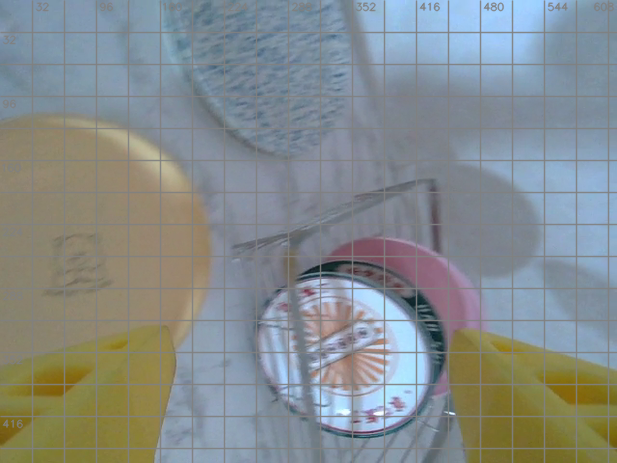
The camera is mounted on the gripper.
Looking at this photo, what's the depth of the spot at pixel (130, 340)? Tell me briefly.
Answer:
The camera is 81 mm from the spot at pixel (130, 340).
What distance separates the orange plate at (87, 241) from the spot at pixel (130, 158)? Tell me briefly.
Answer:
Roughly 71 mm in a straight line.
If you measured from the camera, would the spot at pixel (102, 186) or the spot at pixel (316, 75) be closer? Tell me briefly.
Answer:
The spot at pixel (102, 186) is in front.
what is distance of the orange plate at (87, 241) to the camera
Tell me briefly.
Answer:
It's about 277 mm away.
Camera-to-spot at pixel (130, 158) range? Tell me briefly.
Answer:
It's roughly 293 mm from the lens.
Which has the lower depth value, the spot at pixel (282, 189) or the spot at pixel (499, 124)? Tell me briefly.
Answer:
The spot at pixel (282, 189), I think.
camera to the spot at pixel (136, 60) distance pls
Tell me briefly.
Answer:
302 mm or so.
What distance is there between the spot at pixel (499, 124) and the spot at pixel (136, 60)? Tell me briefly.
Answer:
Just about 449 mm.
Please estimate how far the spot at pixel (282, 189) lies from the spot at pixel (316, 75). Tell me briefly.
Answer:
About 147 mm, straight-line.
